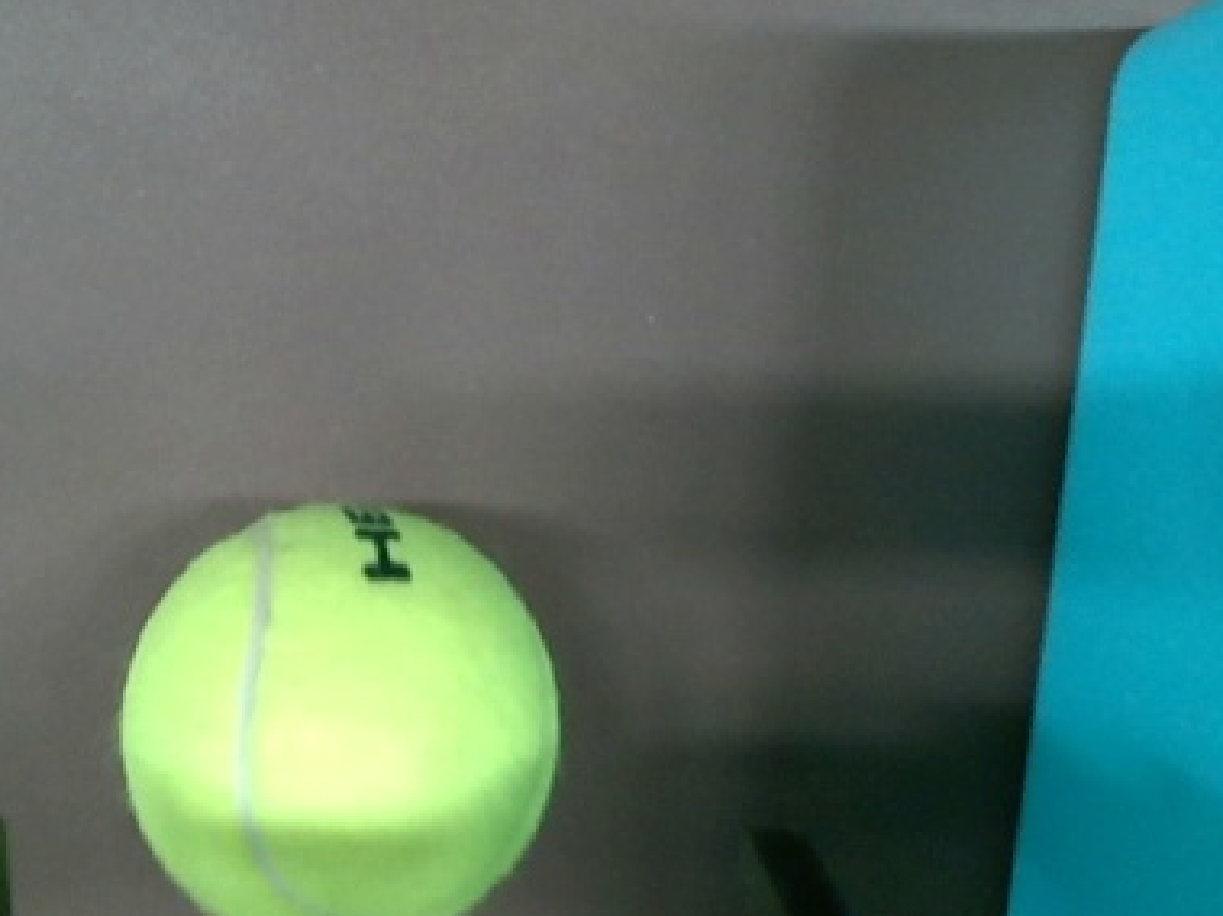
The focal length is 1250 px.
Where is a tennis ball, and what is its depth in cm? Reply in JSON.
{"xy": [340, 701], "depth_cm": 16.0}
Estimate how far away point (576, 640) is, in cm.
22.3
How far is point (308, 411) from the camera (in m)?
0.217
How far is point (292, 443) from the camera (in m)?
0.218
